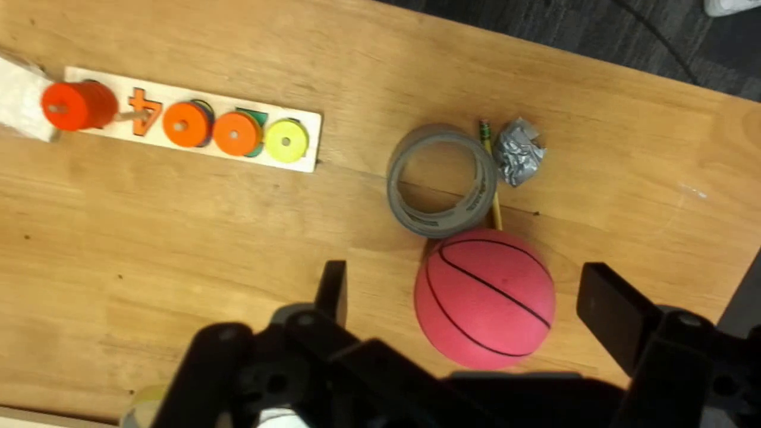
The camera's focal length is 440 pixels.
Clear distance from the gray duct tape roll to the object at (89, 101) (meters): 0.068
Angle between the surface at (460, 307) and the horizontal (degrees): 31
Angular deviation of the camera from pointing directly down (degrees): 17
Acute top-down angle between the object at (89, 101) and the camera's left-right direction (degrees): 10
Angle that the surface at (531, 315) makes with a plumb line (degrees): 65
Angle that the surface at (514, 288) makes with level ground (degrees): 34
